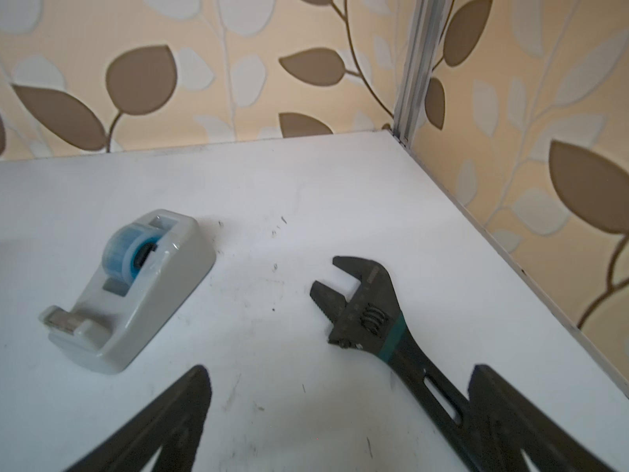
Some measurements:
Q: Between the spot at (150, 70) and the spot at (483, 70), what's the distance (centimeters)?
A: That's roughly 47.2 centimeters.
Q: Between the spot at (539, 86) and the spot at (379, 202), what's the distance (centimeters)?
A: That's roughly 21.8 centimeters.
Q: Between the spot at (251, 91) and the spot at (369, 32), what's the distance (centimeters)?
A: That's roughly 21.3 centimeters.
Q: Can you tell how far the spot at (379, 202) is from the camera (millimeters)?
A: 342 millimeters from the camera.
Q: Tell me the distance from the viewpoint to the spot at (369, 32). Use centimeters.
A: The spot at (369, 32) sits about 41.4 centimeters away.
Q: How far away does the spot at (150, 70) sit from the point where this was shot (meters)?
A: About 0.398 meters from the camera.
